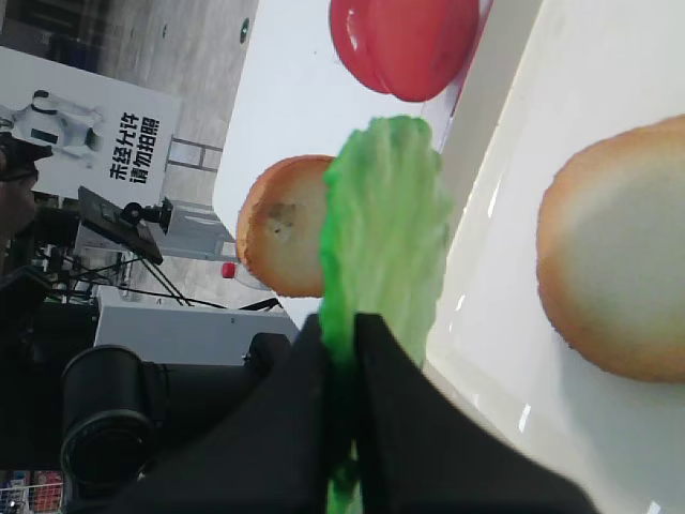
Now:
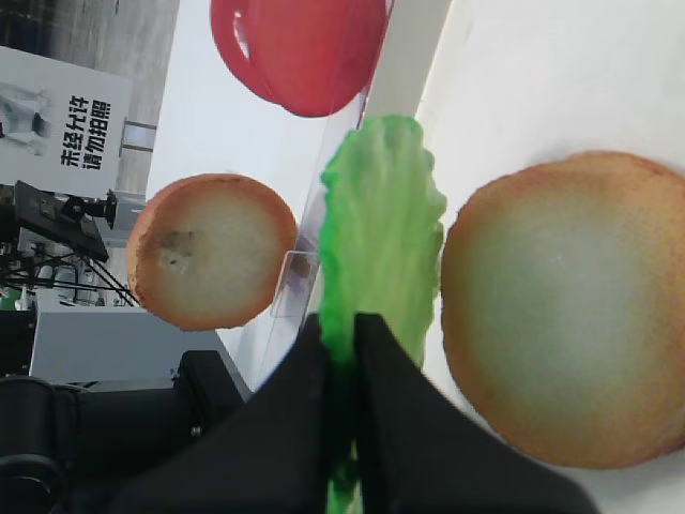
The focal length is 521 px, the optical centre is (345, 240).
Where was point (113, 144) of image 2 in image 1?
[160, 159]
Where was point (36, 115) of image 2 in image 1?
[90, 129]
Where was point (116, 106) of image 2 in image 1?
[164, 123]
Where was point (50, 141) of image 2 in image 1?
[101, 155]
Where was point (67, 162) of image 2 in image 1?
[116, 175]
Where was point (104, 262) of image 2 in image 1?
[159, 265]
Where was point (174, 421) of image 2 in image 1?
[249, 393]
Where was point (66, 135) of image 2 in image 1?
[116, 150]
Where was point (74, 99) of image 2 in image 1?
[125, 115]
